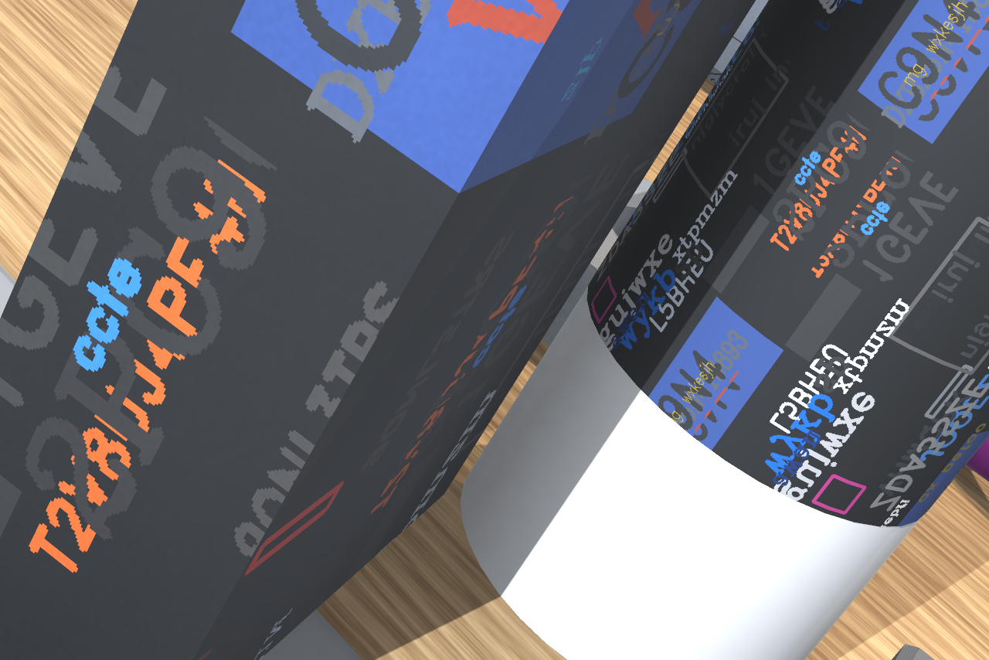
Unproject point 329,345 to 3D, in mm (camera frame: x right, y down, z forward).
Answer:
(-15, 1, 136)

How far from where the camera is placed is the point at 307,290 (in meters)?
0.14

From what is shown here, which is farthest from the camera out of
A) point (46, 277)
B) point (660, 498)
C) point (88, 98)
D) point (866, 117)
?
point (88, 98)

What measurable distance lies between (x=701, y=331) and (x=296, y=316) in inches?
3.04

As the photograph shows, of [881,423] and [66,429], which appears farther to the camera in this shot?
[881,423]

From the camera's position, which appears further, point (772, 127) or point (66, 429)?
point (772, 127)

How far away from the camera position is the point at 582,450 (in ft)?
0.70

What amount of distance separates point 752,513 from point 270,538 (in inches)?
3.12

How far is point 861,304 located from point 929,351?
0.43 inches

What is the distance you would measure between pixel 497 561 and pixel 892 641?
8.8cm

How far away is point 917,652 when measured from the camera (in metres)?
0.24

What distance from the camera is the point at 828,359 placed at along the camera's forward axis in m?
0.19

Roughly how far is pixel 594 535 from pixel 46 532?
3.28 inches

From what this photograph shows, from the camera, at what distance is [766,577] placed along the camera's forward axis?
0.21 metres

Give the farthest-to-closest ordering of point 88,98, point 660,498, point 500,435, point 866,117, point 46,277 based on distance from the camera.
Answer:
point 88,98 > point 500,435 > point 660,498 > point 866,117 > point 46,277

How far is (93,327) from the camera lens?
145mm

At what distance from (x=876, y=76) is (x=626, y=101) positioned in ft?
0.12

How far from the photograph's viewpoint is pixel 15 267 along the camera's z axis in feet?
0.75

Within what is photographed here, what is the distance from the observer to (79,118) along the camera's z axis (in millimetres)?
279

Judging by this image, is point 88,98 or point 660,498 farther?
point 88,98

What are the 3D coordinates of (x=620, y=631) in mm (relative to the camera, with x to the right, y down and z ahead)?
(18, 43, 214)

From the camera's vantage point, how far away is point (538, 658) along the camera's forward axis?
0.21 meters

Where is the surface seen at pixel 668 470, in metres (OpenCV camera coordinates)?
(0.023, 0.019, 0.204)
